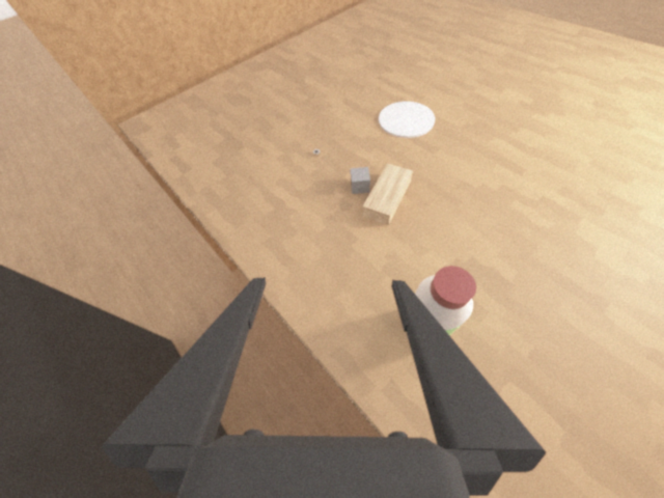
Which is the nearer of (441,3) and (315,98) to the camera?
(315,98)

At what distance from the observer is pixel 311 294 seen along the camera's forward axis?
12.73 inches

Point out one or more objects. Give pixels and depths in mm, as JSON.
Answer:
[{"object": "bottle", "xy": [448, 296], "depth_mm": 206}, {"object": "block", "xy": [387, 194], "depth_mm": 363}, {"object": "cube", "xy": [360, 181], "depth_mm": 374}, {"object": "coaster", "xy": [407, 119], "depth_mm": 461}]

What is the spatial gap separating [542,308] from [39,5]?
0.80 m

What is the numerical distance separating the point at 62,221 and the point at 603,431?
75.06 inches

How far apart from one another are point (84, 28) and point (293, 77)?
0.35m

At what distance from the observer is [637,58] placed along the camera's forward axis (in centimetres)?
50.6

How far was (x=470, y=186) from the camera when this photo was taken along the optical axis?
0.39 meters

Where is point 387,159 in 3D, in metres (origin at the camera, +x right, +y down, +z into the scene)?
(0.082, -0.132, 0.424)

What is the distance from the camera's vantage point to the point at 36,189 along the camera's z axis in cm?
150.4

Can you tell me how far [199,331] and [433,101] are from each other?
101.6 cm

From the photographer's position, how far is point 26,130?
179.3 cm

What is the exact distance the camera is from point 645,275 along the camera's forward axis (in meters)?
0.31

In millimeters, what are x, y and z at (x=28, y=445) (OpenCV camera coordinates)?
(-367, 238, 349)

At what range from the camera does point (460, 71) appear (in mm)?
527

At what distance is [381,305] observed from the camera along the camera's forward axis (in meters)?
0.31

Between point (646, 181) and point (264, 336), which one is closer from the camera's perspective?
point (646, 181)

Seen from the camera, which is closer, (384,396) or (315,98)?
(384,396)
